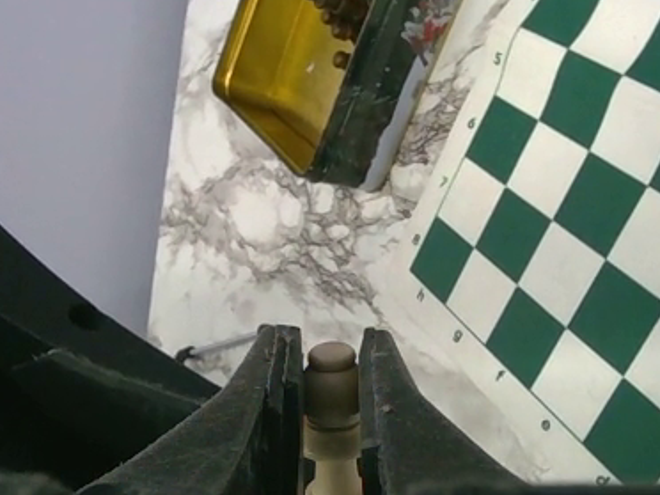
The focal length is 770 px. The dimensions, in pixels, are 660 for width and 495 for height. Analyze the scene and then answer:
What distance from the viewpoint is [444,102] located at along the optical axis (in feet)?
1.460

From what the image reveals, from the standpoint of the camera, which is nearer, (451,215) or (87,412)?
(87,412)

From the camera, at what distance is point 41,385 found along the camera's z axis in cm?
18.4

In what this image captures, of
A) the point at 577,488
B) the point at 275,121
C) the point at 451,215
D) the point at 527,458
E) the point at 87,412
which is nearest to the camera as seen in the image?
the point at 577,488

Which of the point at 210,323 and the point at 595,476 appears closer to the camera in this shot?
the point at 595,476

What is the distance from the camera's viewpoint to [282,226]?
22.67 inches

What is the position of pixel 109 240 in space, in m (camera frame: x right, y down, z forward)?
(-0.227, -0.007, 0.803)

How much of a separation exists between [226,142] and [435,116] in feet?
0.890

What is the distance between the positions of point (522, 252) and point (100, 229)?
1.751ft

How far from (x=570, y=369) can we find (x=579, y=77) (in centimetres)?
13.7

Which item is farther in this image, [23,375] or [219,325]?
[219,325]

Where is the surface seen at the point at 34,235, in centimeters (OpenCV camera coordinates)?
(-28.7, -1.2, 76.1)

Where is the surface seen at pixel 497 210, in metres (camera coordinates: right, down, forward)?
(0.087, -0.019, 0.397)

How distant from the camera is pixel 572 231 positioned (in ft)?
1.168

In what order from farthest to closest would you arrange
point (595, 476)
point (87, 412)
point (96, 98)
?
point (96, 98)
point (595, 476)
point (87, 412)

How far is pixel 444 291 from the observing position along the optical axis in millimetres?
423

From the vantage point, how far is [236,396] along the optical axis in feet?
0.347

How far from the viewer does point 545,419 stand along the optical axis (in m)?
0.357

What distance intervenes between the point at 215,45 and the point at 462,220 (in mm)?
387

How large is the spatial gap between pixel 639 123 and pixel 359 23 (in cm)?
22.2

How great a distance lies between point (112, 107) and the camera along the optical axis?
804 mm

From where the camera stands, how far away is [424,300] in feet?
1.430

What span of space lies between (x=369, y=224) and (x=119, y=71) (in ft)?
1.427
